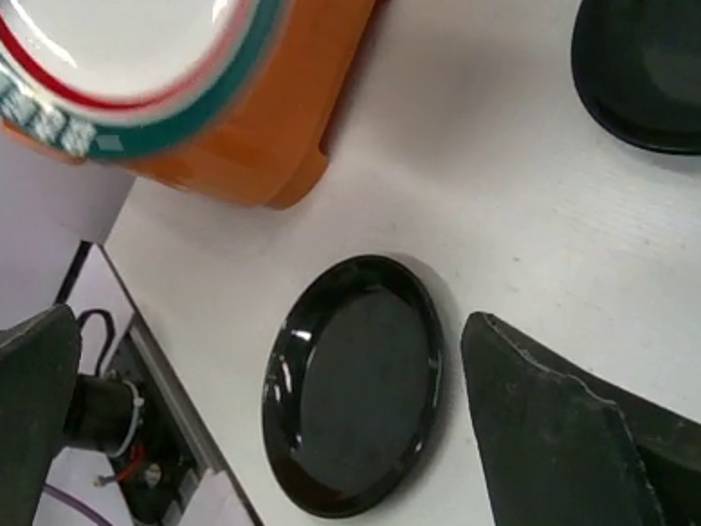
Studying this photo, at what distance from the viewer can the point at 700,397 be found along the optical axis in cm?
27.9

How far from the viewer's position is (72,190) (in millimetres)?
822

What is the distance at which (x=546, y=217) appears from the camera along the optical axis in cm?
35.8

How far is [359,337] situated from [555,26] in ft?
0.682

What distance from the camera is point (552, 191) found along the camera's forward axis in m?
0.360

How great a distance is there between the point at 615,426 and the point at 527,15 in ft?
1.210

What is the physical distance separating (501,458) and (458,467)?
0.241 metres

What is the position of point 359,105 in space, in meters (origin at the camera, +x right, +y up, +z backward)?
(0.006, 0.114, -0.511)

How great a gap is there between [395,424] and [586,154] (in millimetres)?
169

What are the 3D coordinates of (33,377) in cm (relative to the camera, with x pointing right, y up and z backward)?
(-5.5, -2.0, -11.8)

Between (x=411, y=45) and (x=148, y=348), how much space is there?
0.361m

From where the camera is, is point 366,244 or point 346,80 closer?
point 366,244

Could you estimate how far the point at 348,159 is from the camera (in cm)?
50.1

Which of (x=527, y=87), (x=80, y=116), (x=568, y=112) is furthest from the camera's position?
(x=527, y=87)

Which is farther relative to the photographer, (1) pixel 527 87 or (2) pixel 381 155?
(2) pixel 381 155

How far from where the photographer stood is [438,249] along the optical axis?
40.7cm

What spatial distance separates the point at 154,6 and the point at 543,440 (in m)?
0.235

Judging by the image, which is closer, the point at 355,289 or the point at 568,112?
the point at 568,112

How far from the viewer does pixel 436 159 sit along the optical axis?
43.2 cm

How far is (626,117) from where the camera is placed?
32.0 centimetres

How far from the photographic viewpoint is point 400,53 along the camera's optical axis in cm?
49.2

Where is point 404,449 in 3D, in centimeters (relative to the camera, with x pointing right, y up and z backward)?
(2.7, -9.5, -36.3)

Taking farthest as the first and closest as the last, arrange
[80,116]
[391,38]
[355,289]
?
[391,38]
[355,289]
[80,116]
